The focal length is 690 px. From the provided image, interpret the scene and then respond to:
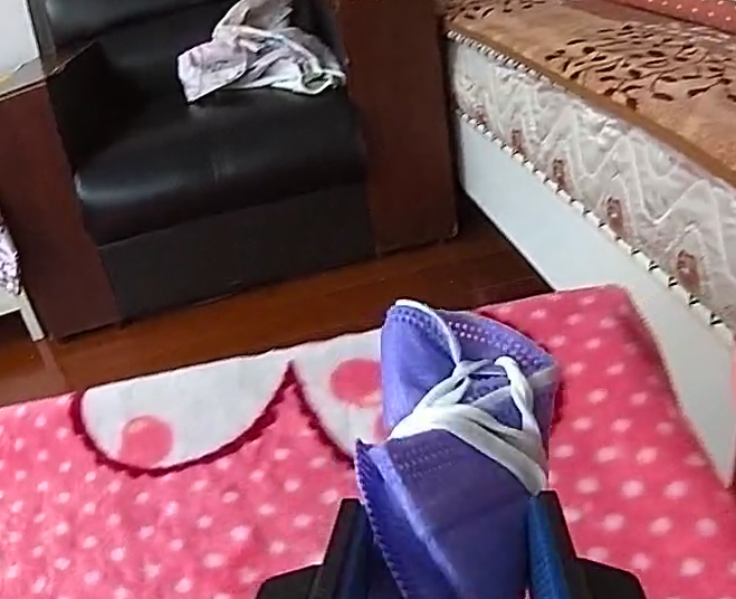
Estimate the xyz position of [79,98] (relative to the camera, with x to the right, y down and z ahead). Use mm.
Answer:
(-584, -403, 1258)

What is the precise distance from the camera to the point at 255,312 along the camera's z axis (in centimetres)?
134.2

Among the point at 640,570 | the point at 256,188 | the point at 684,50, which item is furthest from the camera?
the point at 256,188

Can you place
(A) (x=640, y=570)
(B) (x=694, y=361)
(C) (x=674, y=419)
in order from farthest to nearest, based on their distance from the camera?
(B) (x=694, y=361)
(C) (x=674, y=419)
(A) (x=640, y=570)

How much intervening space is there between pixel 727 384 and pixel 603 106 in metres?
0.343

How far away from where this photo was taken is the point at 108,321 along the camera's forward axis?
135.5 cm

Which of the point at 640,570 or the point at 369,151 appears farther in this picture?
the point at 369,151

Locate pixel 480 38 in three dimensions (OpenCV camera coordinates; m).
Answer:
(0.176, -0.429, 1.061)

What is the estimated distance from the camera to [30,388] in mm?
1272

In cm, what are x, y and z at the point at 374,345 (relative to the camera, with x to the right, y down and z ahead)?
(0.3, 2.3, 34.5)

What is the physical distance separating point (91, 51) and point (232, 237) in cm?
58.3

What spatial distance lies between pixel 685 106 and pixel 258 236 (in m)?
0.878

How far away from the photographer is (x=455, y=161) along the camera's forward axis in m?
1.415

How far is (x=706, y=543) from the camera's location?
0.712 ft

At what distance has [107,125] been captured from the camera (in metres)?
1.365

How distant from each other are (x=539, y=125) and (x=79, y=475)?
82.3cm

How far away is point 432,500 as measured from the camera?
0.356ft

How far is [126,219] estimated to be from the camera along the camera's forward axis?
1222mm

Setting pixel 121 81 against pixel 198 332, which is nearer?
pixel 198 332

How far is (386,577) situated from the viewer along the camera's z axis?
0.110 m

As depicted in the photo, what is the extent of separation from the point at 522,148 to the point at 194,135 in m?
0.601

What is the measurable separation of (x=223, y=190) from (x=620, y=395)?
1049mm

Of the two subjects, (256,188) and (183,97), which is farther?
(183,97)
